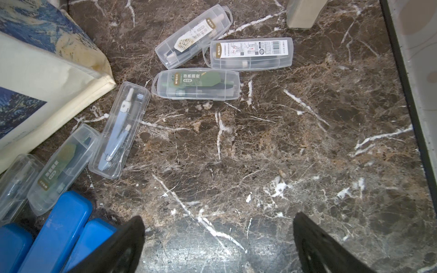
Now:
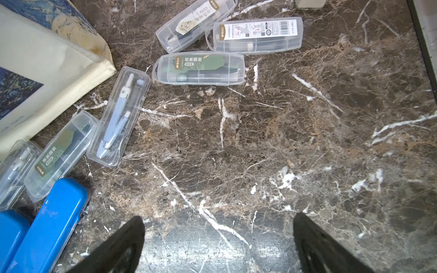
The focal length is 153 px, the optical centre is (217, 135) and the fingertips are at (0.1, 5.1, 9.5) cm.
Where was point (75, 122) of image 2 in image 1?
[76, 135]
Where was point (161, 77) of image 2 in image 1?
[160, 91]
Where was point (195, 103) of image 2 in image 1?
[193, 117]
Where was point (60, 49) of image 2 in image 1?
[64, 70]
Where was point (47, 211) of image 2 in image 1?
[52, 223]
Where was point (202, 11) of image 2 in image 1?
[200, 29]
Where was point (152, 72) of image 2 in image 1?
[152, 87]
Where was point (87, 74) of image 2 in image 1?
[87, 88]
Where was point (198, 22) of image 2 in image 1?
[195, 40]
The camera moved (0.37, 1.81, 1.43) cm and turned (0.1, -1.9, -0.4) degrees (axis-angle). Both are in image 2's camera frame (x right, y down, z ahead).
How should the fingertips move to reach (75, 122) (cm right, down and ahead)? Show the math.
In image 1: (76, 135)
Lens distortion: small
With the camera's turn undone = (76, 135) rotated by (-0.1, 1.9, 0.4) degrees = (85, 134)
Disparity in y = 134 - 122 = 12 px
Pixels from centre = 134 - 135 = -1 px
Depth = (focal length * move down - pixels from centre * move ahead) / disparity = (153 * 1.81 - (-1) * 1.43) / 12 = (276.93 - (-1.43)) / 12 = 278.36 / 12 = 23.2 cm
Right of the camera = (x - centre x) * depth / focal length = (75 - 217) * 23.2 / 153 = -21.5 cm
Down from the camera = (y - centre y) * depth / focal length = (122 - 135) * 23.2 / 153 = -2.0 cm
Offset = (right, down, depth) - fingertips = (-21.5, -2.0, 23.2) - (0.1, 5.1, 9.5) = (-21.6, -7.1, 13.7) cm
Between the fingers? no
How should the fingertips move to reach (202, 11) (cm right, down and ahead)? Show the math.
In image 1: (200, 29)
Lens distortion: small
With the camera's turn undone = (200, 29) rotated by (-0.1, 1.9, 0.4) degrees = (206, 30)
Disparity in y = 30 - 11 = 19 px
Pixels from centre = 30 - 135 = -105 px
Depth = (focal length * move down - pixels from centre * move ahead) / disparity = (153 * 1.81 - (-105) * 1.43) / 19 = (276.93 - (-150.15)) / 19 = 427.08 / 19 = 22.5 cm
Right of the camera: about -2.2 cm
Down from the camera: about -17.1 cm
Offset = (right, down, depth) - fingertips = (-2.2, -17.1, 22.5) - (0.1, 5.1, 9.5) = (-2.3, -22.2, 13.0) cm
Between the fingers? no
